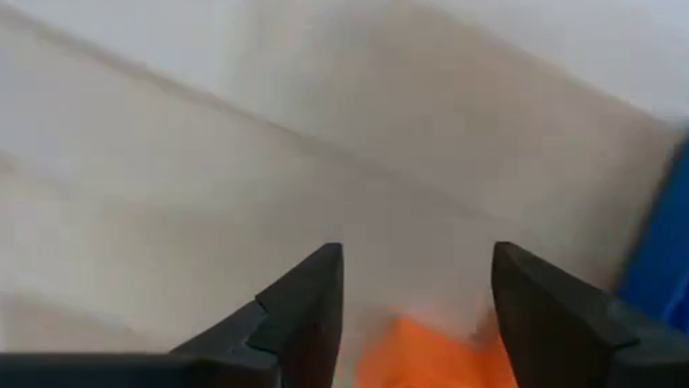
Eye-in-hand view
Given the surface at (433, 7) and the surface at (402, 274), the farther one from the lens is the surface at (402, 274).
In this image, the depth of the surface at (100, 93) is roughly 11.9 centimetres.
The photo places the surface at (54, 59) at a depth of 11.6 centimetres.
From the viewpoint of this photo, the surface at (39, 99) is 12.1 centimetres away.
